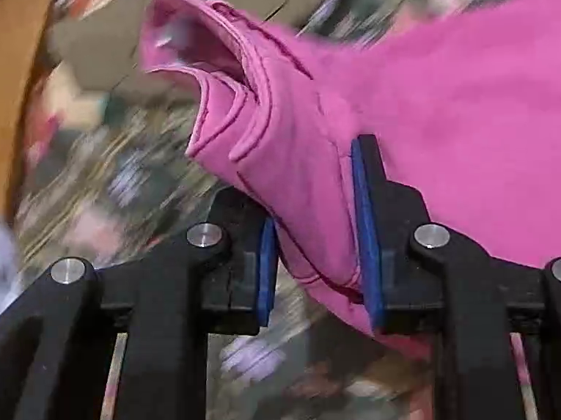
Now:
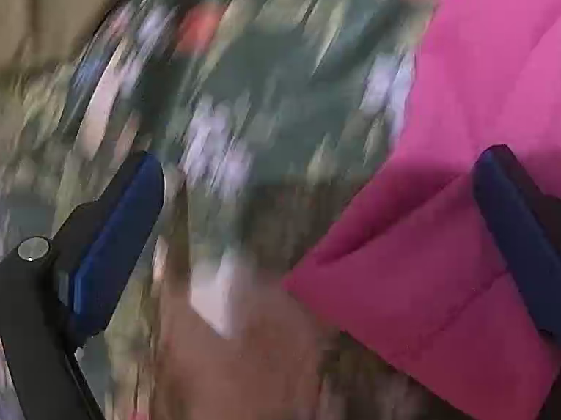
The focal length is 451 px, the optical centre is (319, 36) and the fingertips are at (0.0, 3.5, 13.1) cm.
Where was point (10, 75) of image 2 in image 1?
[159, 101]
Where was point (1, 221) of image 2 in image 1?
[140, 179]
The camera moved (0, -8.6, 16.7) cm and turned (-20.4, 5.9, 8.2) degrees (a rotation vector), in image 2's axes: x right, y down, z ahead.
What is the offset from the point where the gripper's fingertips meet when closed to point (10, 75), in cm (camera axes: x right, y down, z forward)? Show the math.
In image 1: (159, 101)
Lens distortion: large, but it mostly cancels out here
Without the rotation = (159, 101) rotated by (20.4, -5.9, -8.2) degrees = (103, -35)
Shift in y = -35 − 75 = -110 px
Pixels from centre = -35 − 36 = -71 px
Depth = (focal length × move down − pixels from centre × move ahead) ÷ shift = (451 × (-8.6) − (-71) × 16.7) ÷ (-110) = (-3878.6 − (-1185.7)) ÷ (-110) = -2692.9 ÷ (-110) = 24.5 cm
Right of the camera ≈ -20.3 cm
Down from the camera ≈ 2.6 cm
From the fingertips = (right, down, depth) − fingertips = (-20.3, 2.6, 24.5) − (0.0, 3.5, 13.1) = (-20.3, -0.9, 11.4) cm
Would the fingertips close on that exact spot? no
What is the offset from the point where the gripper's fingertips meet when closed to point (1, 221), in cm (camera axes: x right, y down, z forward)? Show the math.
In image 1: (140, 179)
Lens distortion: too large to triangulate
Depth ≈ 18.9 cm
Right of the camera ≈ -17.7 cm
Down from the camera ≈ 10.3 cm
From the fingertips = (right, down, depth) − fingertips = (-17.7, 10.3, 18.9) − (0.0, 3.5, 13.1) = (-17.7, 6.8, 5.8) cm
Would the fingertips close on that exact spot? no
